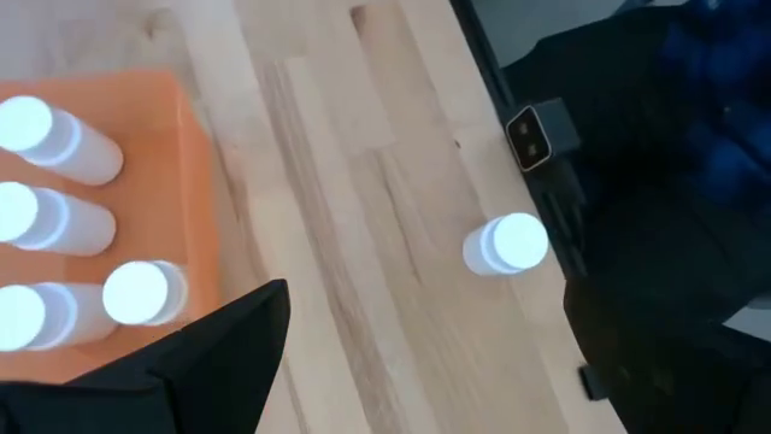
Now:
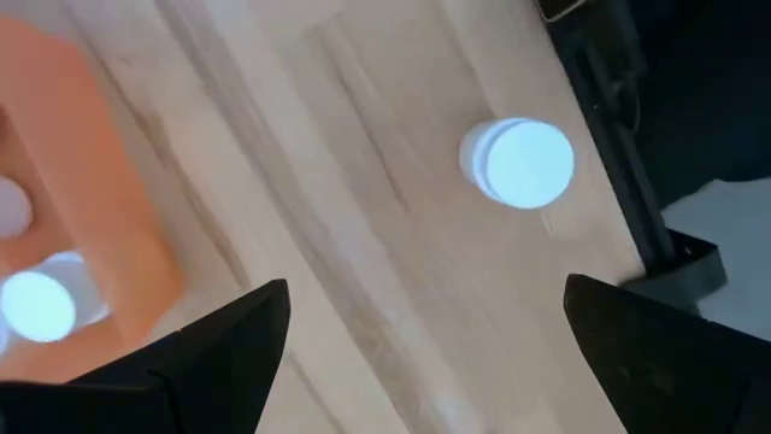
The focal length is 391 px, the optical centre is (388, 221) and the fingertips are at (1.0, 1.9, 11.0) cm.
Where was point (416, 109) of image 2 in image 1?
[435, 213]
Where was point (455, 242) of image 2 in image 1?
[455, 316]
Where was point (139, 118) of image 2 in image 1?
[230, 184]
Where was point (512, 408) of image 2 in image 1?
out of view
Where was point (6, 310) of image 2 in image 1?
[107, 291]
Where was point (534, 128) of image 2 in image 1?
[522, 218]
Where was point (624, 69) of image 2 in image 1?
[572, 202]
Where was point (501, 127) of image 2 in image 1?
[498, 220]
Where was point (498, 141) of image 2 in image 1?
[498, 225]
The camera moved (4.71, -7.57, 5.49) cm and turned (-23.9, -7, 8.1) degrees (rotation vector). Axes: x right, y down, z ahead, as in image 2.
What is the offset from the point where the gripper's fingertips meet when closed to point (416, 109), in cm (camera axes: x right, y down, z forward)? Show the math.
Same point in image 1: (435, 213)
Lens distortion: small
Corrected for the turn = (435, 213) rotated by (23.9, 7, -8.1) degrees = (478, 24)
Disparity in y = 24 - 109 = -85 px
Pixels from centre = 24 - 221 = -197 px
Depth = (focal length · move down - pixels from centre · move ahead) / disparity = (391 · (-7.57) - (-197) · 5.49) / (-85) = (-2959.87 - (-1081.53)) / (-85) = -1878.34 / (-85) = 22.1 cm
Right of the camera = (x - centre x) · depth / focal length = (416 - 388) · 22.1 / 391 = 1.6 cm
Down from the camera = (y - centre y) · depth / focal length = (109 - 221) · 22.1 / 391 = -6.3 cm
From the fingertips = (right, down, depth) - fingertips = (1.6, -6.3, 22.1) - (1.0, 1.9, 11.0) = (0.6, -8.2, 11.1) cm
Between the fingers? no
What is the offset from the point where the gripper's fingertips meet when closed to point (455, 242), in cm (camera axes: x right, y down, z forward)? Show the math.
Same point in image 1: (455, 316)
Lens distortion: small
Corrected for the turn = (455, 316) rotated by (23.9, 7, -8.1) degrees = (507, 137)
Disparity in y = 137 - 242 = -105 px
Pixels from centre = 137 - 221 = -84 px
Depth = (focal length · move down - pixels from centre · move ahead) / disparity = (391 · (-7.57) - (-84) · 5.49) / (-105) = (-2959.87 - (-461.16)) / (-105) = -2498.71 / (-105) = 23.8 cm
Right of the camera = (x - centre x) · depth / focal length = (455 - 388) · 23.8 / 391 = 4.1 cm
Down from the camera = (y - centre y) · depth / focal length = (242 - 221) · 23.8 / 391 = 1.3 cm
From the fingertips = (right, down, depth) - fingertips = (4.1, 1.3, 23.8) - (1.0, 1.9, 11.0) = (3.1, -0.6, 12.8) cm
Between the fingers? no
